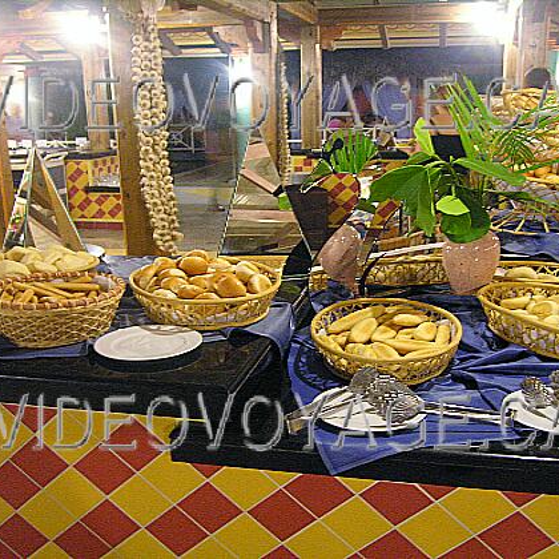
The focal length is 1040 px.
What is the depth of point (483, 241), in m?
2.874
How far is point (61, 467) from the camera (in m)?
2.714
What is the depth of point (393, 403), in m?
2.348
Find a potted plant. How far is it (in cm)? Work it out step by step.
Pixel: (465, 181)
Opposite edges: (451, 285), (491, 115)
Size in pixels = √((491 − 451)² + (285 − 115)²) = 175 px
Actual size ≈ 48.3 cm
Depth = focal length × actual size / size in pixels = 1040 × 48.3 / 175 = 287.0 cm
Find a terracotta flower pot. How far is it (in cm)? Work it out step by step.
Pixel: (471, 262)
Opposite edges: (449, 282), (498, 240)
Size in pixels = √((498 − 449)² + (282 − 240)²) = 65 px
Actual size ≈ 18.0 cm
Depth = focal length × actual size / size in pixels = 1040 × 18.0 / 65 = 288.0 cm
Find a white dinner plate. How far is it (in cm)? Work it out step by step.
Pixel: (360, 415)
Opposite edges: (314, 401), (414, 427)
Size in pixels = √((414 − 314)² + (427 − 401)²) = 103 px
Actual size ≈ 23.1 cm
Depth = focal length × actual size / size in pixels = 1040 × 23.1 / 103 = 233.2 cm
